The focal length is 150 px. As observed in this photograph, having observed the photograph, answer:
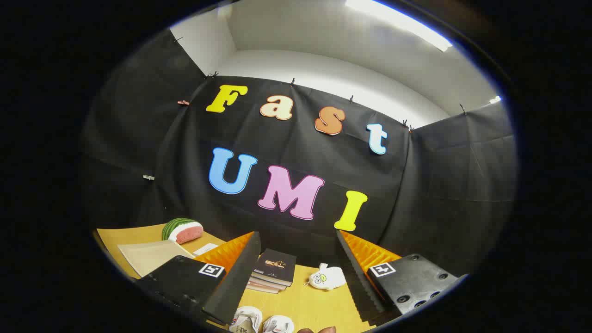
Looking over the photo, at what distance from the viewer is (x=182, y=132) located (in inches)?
37.79

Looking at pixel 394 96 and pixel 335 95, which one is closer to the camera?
pixel 335 95

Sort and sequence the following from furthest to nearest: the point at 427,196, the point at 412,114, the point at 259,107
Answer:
the point at 412,114 > the point at 259,107 > the point at 427,196

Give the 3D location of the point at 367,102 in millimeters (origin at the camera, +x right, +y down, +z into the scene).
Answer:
(621, -732, 1163)

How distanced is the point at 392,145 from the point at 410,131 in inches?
13.37

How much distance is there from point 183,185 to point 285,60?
6.549 ft

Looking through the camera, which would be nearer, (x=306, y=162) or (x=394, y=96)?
(x=306, y=162)

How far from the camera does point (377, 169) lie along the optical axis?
1.000 metres

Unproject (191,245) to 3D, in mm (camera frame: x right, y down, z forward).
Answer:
(-591, 456, 565)

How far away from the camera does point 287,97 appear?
1054 millimetres

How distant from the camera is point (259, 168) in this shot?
95.7cm

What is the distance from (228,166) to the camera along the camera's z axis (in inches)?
37.44

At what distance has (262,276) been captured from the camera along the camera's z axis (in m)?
0.416

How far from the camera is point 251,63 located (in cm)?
143.8

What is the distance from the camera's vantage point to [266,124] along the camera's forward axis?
101.2 centimetres

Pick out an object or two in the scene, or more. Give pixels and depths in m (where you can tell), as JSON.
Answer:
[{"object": "small white plush toy", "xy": [327, 278], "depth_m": 0.516}, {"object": "wooden table", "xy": [319, 302]}, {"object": "watermelon-slice toy", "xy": [183, 230], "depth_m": 0.545}]

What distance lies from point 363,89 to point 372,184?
125.2 centimetres

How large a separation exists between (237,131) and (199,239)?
0.878 m
